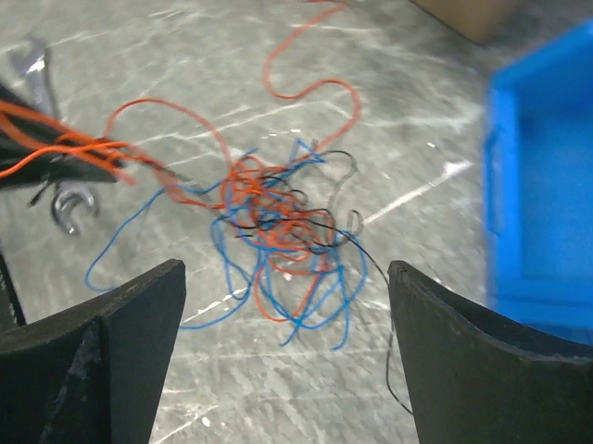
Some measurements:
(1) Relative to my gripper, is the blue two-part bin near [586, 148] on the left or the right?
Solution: right
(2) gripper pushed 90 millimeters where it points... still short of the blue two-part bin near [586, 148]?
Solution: yes
